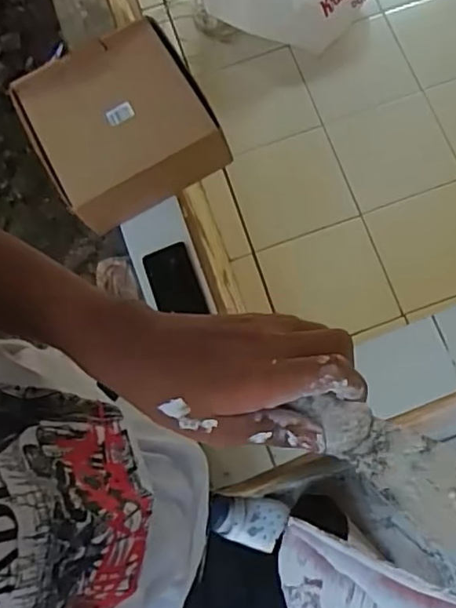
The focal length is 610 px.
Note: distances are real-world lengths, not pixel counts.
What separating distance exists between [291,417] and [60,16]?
114.1cm

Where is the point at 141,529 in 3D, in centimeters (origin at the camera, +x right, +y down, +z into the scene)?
(-6.2, 16.9, 46.6)

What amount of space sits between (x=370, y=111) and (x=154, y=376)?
151.7 centimetres

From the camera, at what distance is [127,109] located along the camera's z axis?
1.023 m

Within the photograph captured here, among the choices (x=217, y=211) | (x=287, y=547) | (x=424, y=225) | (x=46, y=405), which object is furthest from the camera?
(x=217, y=211)

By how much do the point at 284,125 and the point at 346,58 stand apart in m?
0.262

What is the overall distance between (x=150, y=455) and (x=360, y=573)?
31.6 centimetres

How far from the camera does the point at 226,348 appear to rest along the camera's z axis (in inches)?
13.81

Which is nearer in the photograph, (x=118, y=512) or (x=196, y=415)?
(x=196, y=415)

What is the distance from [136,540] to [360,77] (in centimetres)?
156.4

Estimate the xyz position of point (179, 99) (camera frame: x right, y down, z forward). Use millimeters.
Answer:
(-76, -344, 1054)

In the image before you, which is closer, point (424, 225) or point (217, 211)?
point (424, 225)

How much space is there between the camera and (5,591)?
327 mm

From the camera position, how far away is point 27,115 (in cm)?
107.8

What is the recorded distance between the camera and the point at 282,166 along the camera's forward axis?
1.716 metres

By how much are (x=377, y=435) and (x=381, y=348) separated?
58.6 cm

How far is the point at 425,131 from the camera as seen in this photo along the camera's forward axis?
162.9 centimetres

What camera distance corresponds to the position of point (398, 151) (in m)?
1.637

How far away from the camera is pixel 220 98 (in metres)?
1.819

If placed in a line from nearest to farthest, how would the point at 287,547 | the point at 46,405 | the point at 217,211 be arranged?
the point at 287,547, the point at 46,405, the point at 217,211

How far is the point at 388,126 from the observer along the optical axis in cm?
166.2

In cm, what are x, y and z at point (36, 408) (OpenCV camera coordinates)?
(-12.0, 6.7, 41.3)

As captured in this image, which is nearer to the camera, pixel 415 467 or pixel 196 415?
pixel 415 467
